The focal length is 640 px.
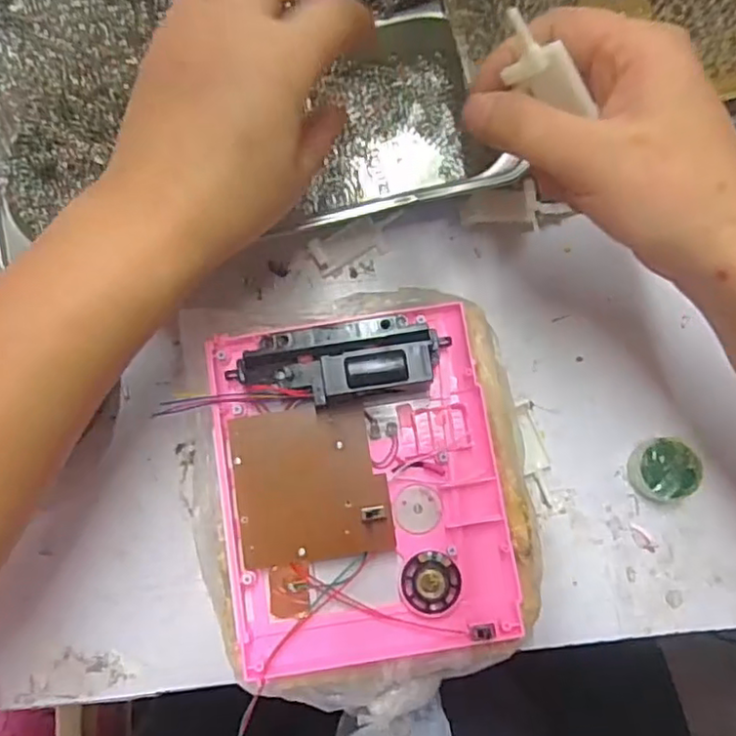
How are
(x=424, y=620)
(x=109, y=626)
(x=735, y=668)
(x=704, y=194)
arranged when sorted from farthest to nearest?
1. (x=735, y=668)
2. (x=109, y=626)
3. (x=424, y=620)
4. (x=704, y=194)

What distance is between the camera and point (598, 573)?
342mm

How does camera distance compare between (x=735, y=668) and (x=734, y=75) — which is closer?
(x=734, y=75)

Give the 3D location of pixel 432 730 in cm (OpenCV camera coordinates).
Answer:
(3.4, 19.1, 33.7)

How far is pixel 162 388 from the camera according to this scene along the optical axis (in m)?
0.361

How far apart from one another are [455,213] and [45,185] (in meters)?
0.220

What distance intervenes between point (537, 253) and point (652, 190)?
0.139 meters

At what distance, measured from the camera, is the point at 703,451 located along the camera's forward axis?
35.6 centimetres

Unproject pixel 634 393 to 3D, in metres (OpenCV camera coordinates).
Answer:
(0.149, 0.014, 0.359)

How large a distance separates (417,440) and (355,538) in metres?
0.056

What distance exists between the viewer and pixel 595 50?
24.3 centimetres

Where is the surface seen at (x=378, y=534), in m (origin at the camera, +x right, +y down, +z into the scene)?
(0.005, 0.080, 0.310)

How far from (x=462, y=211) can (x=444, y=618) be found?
0.220m

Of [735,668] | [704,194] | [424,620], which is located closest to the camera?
[704,194]

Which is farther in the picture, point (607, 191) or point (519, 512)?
point (519, 512)

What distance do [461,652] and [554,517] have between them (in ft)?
0.297

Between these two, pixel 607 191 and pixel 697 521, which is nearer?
pixel 607 191

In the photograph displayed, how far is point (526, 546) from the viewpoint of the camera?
30.6 cm

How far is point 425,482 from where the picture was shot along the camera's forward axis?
320 millimetres

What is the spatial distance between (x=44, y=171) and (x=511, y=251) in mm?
255

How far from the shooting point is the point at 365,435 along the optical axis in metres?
0.318

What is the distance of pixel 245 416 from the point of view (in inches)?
12.61

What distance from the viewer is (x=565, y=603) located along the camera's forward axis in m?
0.341
